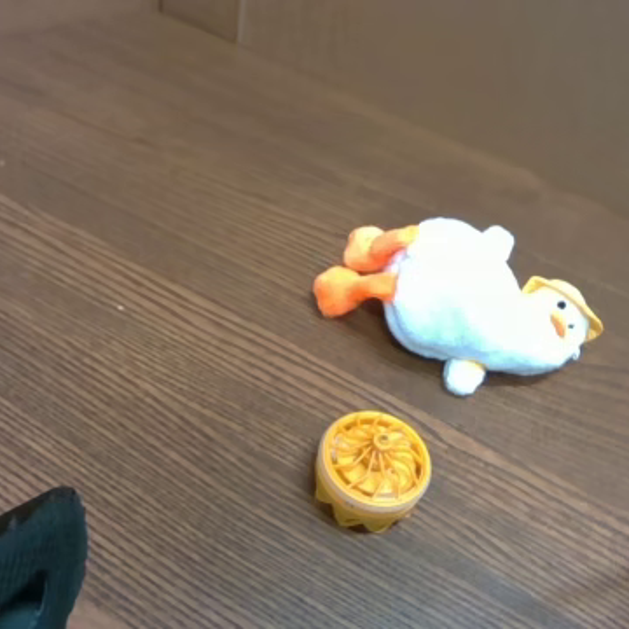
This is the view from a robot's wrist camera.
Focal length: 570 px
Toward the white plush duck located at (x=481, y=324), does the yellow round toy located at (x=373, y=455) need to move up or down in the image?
Up.
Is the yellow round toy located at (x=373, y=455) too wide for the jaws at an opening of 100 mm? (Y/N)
N.
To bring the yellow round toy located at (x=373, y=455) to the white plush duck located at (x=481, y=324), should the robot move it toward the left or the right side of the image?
Right.
